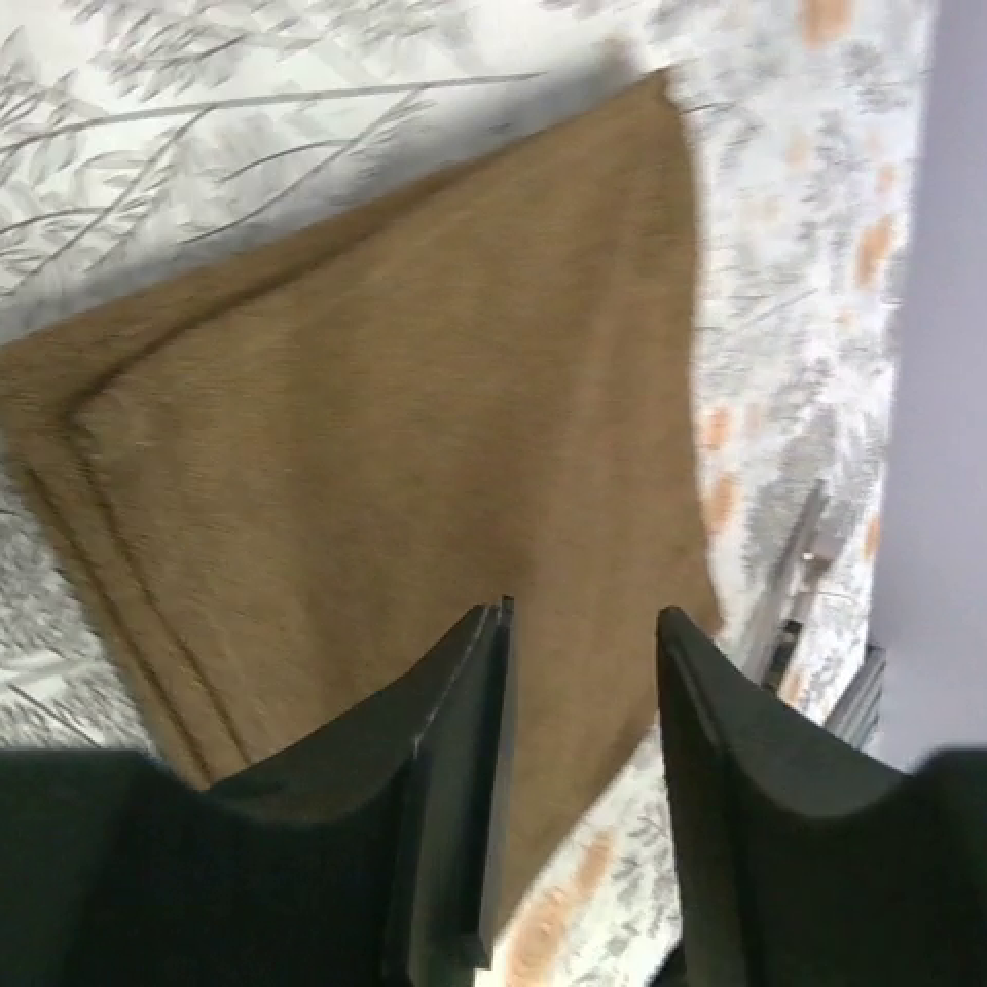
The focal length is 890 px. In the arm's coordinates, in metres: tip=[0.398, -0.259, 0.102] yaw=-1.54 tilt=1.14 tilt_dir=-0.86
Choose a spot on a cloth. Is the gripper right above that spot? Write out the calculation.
Cloth: at (342, 441)
Going straight down, the gripper lands at: (280, 545)
Error right in the image: about 0.019 m
Error up in the image: about 0.018 m
Image right, in the arm's axes = (cos(yaw), sin(yaw)) = (cos(-1.54), sin(-1.54)) = (0.031, -1.000)
Image up, in the arm's axes = (-sin(yaw), cos(yaw)) = (1.000, 0.031)
Move = error right * image right + error up * image up = 0.019 * (0.031, -1.000) + 0.018 * (1.000, 0.031) = (0.019, -0.018) m
Target = tip + move = (0.398, -0.259) + (0.019, -0.018) = (0.417, -0.277) m
Distance to move = sqrt(0.019^2 + (-0.018)^2) = 0.026 m
Lined up (within 0.02 m)? 0.026 >= 0.02, so no
